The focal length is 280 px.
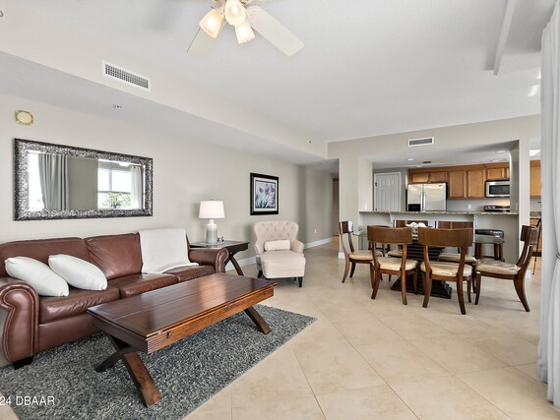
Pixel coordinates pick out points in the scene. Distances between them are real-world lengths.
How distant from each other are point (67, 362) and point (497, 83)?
5.01 metres

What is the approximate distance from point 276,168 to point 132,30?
165 inches

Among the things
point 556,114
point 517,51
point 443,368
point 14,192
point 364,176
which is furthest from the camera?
point 364,176

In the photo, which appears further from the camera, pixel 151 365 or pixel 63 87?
pixel 63 87

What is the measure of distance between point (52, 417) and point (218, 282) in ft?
4.56

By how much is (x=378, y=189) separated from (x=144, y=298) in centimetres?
774

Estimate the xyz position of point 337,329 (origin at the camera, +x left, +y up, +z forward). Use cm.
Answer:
(-54, -111, 258)

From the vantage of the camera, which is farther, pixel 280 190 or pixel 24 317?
pixel 280 190

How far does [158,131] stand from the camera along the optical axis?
4.01m

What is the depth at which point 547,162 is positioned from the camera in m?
1.64

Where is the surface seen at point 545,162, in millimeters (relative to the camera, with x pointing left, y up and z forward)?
(-1643, 292, 1663)

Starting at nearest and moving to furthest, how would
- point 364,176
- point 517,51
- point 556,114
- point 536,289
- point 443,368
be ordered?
point 556,114 < point 443,368 < point 517,51 < point 536,289 < point 364,176

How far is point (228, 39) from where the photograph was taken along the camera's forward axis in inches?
95.7

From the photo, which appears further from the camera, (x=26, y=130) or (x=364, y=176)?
(x=364, y=176)

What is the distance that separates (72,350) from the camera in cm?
231

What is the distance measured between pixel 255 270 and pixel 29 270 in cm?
324

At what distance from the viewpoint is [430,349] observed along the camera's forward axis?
218cm

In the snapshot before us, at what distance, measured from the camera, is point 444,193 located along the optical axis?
294 inches

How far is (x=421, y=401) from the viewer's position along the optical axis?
5.26 feet

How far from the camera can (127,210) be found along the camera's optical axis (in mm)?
3678

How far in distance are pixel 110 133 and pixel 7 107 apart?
909 millimetres

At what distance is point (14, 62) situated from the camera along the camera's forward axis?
2.16 m

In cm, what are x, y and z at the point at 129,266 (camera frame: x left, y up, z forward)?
(170, -63, 323)
